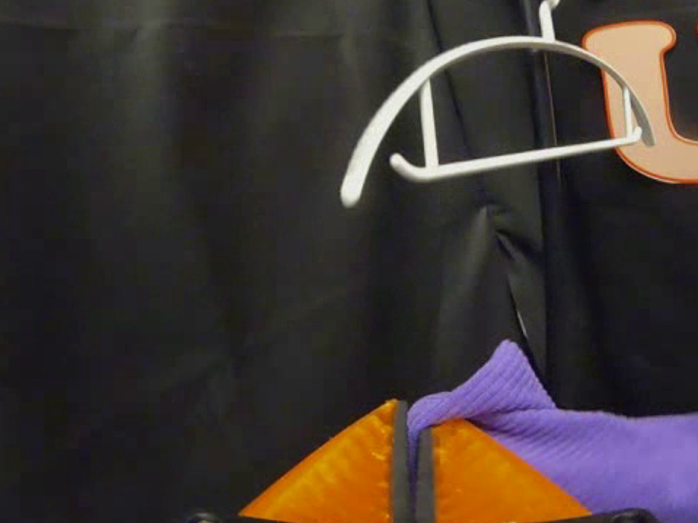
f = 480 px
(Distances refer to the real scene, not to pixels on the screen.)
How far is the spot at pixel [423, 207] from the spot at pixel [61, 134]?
Best guess: 0.531 m.
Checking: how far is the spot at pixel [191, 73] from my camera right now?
Approximately 0.361 m.
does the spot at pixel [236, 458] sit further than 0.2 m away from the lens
Yes
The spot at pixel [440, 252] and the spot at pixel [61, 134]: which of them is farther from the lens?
The spot at pixel [440, 252] is more distant.
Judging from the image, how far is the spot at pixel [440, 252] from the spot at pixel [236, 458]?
Around 0.476 m.
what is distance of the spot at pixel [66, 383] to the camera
About 0.316 m.
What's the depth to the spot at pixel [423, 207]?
It's 0.701 m away.
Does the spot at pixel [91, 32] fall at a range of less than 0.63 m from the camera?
Yes
